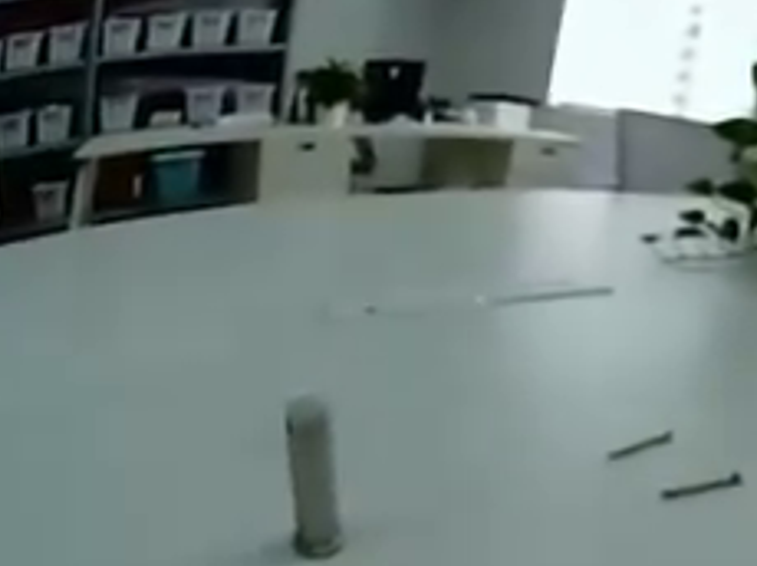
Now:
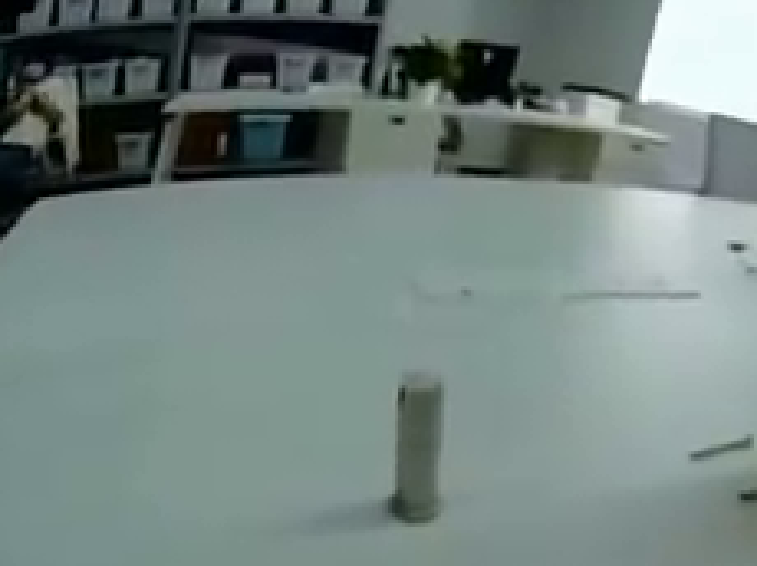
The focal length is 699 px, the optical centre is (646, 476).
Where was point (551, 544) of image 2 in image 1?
out of view
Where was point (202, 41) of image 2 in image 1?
[110, 83]
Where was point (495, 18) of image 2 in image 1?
[399, 33]
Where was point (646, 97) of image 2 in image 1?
[555, 99]
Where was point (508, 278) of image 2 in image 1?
[415, 292]
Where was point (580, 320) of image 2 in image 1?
[493, 329]
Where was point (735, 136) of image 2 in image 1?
[645, 130]
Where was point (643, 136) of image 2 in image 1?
[554, 139]
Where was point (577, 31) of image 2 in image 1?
[482, 39]
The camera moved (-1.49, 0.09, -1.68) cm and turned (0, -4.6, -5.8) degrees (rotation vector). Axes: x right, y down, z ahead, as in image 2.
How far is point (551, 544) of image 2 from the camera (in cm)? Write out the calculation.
In image 1: out of view, so can't triangulate
Estimated depth ≈ 31.0 cm
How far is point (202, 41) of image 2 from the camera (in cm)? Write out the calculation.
In image 1: (110, 83)
Lens distortion: too large to triangulate
Estimated depth ≈ 329.2 cm
